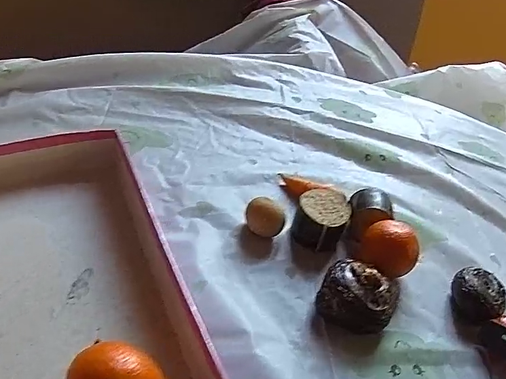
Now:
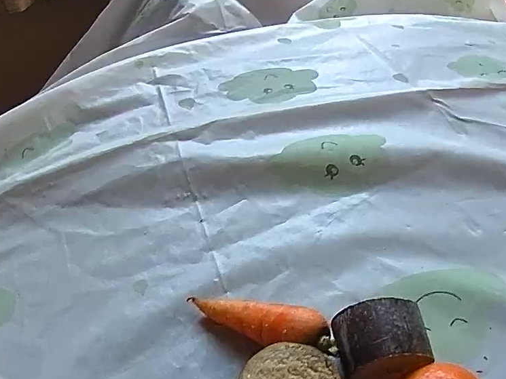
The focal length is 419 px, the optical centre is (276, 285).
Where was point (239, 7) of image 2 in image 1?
[337, 63]
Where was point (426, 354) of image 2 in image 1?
[392, 219]
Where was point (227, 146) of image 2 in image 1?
[316, 125]
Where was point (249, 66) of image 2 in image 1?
[338, 96]
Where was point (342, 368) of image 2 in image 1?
[351, 209]
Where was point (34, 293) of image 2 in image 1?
[188, 142]
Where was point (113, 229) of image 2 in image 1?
[243, 135]
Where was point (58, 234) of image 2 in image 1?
[208, 125]
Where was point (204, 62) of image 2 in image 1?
[311, 83]
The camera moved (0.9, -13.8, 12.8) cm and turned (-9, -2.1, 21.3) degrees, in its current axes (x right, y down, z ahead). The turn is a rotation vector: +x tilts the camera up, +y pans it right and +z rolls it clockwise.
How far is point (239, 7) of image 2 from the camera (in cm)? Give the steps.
Same point in image 1: (337, 63)
Lens distortion: too large to triangulate
Estimated depth ≈ 41.4 cm
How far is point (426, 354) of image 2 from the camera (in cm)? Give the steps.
Same point in image 1: (392, 219)
Lens distortion: too large to triangulate
Estimated depth ≈ 13.3 cm
